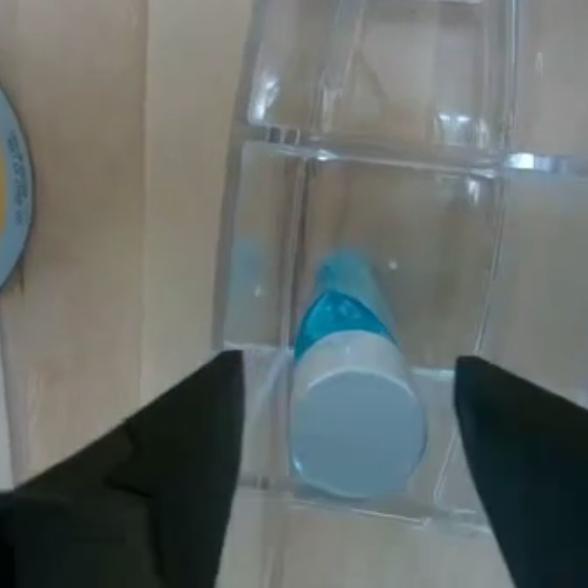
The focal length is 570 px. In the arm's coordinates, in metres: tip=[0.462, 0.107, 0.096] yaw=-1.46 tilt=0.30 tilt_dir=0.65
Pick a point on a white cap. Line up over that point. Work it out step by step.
White cap: at (350, 394)
Going straight down, the gripper lands at: (351, 377)
Error right in the image ≈ 0.001 m
Error up in the image ≈ 0.004 m
Image right, in the arm's axes = (cos(yaw), sin(yaw)) = (cos(-1.46), sin(-1.46)) = (0.111, -0.994)
Image up, in the arm's axes = (-sin(yaw), cos(yaw)) = (0.994, 0.111)
Move = error right * image right + error up * image up = 0.001 * (0.111, -0.994) + 0.004 * (0.994, 0.111) = (0.004, -0.001) m
Goal = tip + move = (0.462, 0.107) + (0.004, -0.001) = (0.466, 0.106) m
Length of the move = sqrt(0.004^2 + (-0.001)^2) = 0.004 m
Lined up before the move (within 0.02 m)? 0.004 < 0.02, so yes
